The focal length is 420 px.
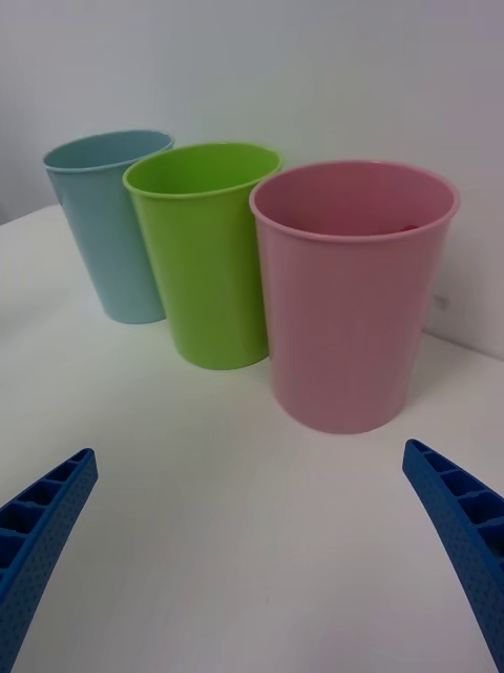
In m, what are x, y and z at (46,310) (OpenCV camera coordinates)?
(-0.317, -0.046, 0.647)

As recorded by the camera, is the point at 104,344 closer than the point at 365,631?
No

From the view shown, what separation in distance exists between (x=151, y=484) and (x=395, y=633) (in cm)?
23.6

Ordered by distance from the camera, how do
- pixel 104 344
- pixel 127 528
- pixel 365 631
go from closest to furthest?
1. pixel 365 631
2. pixel 127 528
3. pixel 104 344

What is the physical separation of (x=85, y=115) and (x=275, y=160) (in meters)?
0.49

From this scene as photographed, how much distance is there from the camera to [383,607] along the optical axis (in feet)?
1.00

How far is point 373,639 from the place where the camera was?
0.29 metres

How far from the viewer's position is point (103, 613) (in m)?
0.32

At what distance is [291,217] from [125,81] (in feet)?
1.38

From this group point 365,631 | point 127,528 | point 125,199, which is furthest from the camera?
point 125,199

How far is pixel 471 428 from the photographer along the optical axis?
16.42 inches

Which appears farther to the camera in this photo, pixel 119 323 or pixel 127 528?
pixel 119 323

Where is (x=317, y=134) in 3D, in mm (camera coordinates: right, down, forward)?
(81, -239, 477)

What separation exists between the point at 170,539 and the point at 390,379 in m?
0.24

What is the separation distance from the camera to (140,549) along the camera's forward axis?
1.154 ft

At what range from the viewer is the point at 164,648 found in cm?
29.6

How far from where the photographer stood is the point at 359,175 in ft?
1.30

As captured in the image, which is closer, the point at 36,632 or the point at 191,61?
the point at 36,632

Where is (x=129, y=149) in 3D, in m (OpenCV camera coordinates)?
(-0.163, -0.263, 0.568)

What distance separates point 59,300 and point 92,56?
38.8 centimetres

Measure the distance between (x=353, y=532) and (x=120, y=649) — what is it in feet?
0.65

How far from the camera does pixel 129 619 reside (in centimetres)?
31.1

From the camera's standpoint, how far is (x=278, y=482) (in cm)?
38.9
